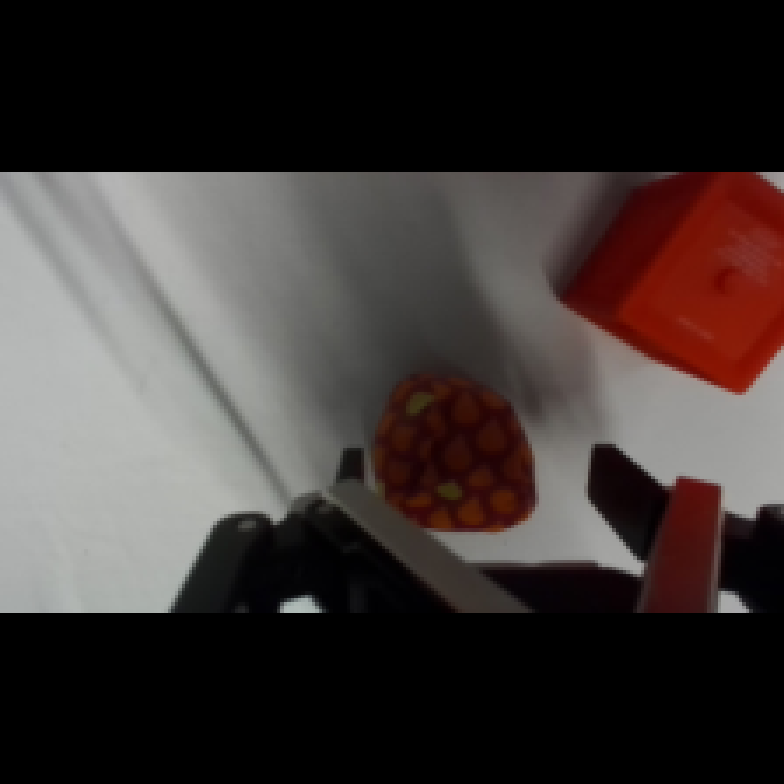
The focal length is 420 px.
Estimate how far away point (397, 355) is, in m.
0.193
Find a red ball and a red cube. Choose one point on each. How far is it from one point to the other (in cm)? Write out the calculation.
Red ball: at (453, 456), depth ≈ 16.0 cm
Red cube: at (691, 281), depth ≈ 13.9 cm
Difference in the image plane ≈ 9.7 cm
Depth difference = 16.0 - 13.9 = 2.1 cm
Total distance = sqrt(difference in the image plane^2 + depth difference^2) = sqrt(9.7^2 + 2.1^2) = 9.9 cm
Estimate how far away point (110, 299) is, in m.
0.187
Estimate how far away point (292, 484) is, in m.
0.212
